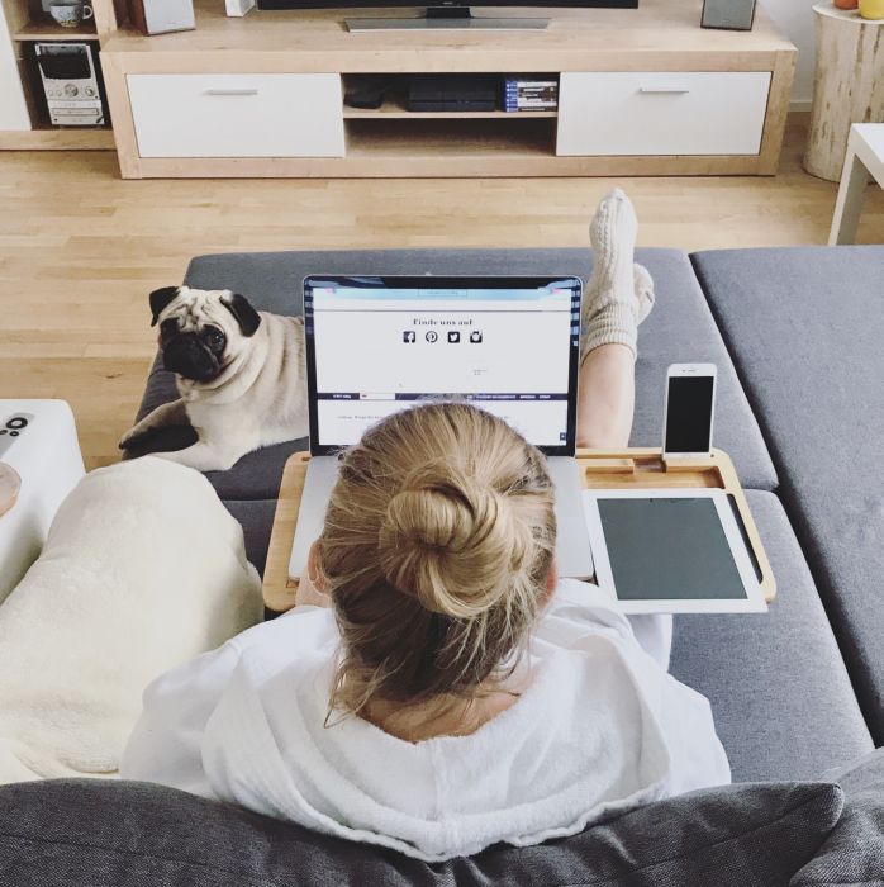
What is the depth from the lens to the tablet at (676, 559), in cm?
129.5
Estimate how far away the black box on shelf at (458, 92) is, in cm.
356.6
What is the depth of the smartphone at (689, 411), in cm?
142.7
